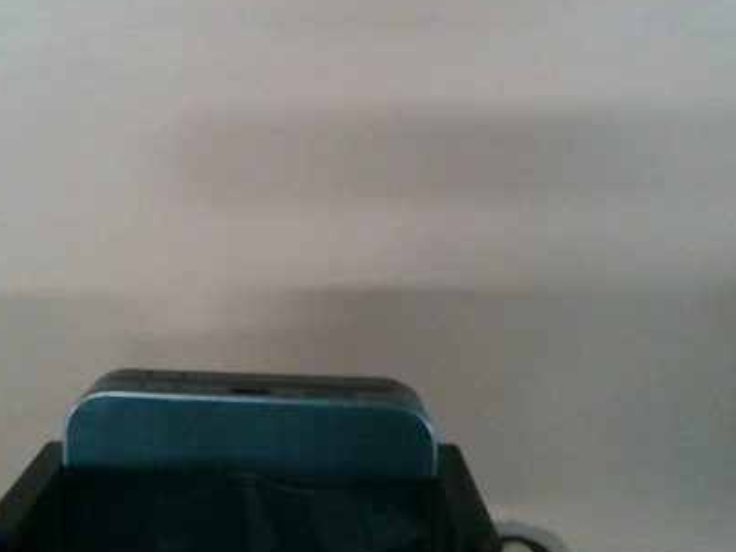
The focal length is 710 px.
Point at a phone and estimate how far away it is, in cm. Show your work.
Position in the image: (249, 509)
Edges: (68, 509), (430, 509)
Size in pixels = 430 - 68 = 362 px
Real size: about 7.1 cm
Depth = focal length * real size / size in pixels = 710 * 7.1 / 362 = 13.9 cm
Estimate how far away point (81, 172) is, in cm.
24.9
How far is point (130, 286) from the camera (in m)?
0.258
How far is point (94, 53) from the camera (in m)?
0.241
